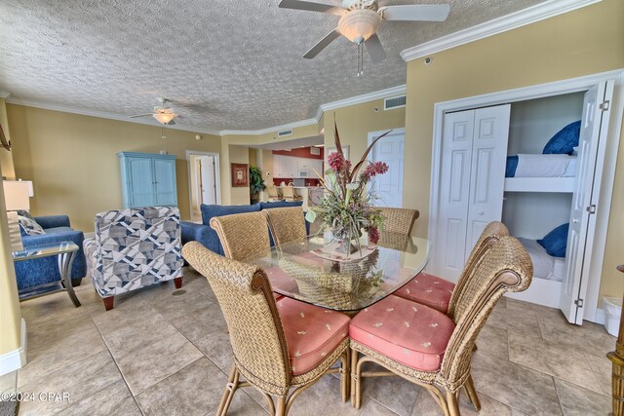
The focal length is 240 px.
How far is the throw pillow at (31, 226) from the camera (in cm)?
293.3
